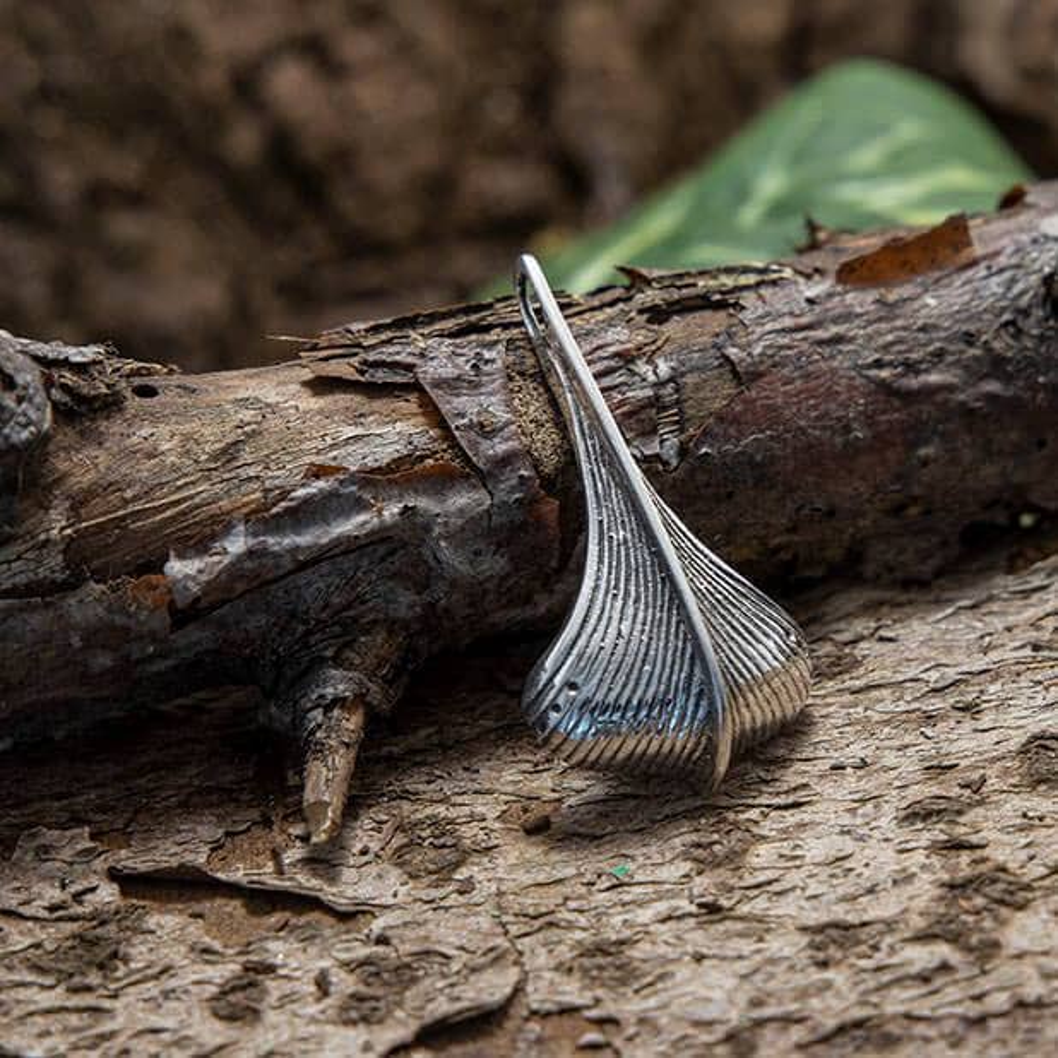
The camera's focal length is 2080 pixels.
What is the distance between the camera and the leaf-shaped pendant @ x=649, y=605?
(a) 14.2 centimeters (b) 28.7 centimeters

(a)

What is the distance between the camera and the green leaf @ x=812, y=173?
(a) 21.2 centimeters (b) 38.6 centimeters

(a)

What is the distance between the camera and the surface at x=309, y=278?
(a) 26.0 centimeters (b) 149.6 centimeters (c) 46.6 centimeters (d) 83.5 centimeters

(a)

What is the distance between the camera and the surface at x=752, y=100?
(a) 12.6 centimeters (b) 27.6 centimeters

(b)

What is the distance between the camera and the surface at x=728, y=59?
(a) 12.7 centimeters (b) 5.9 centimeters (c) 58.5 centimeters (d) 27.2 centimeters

(d)

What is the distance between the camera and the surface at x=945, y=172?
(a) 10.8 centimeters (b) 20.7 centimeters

(b)

